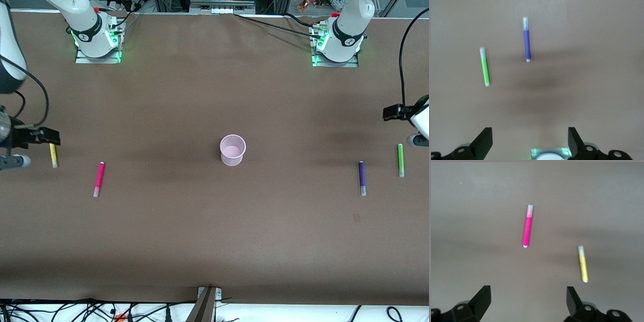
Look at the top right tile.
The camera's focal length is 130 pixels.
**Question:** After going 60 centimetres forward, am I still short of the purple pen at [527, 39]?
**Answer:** no

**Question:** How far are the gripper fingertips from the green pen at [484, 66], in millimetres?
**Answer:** 349

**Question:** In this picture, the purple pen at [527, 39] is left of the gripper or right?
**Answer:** left

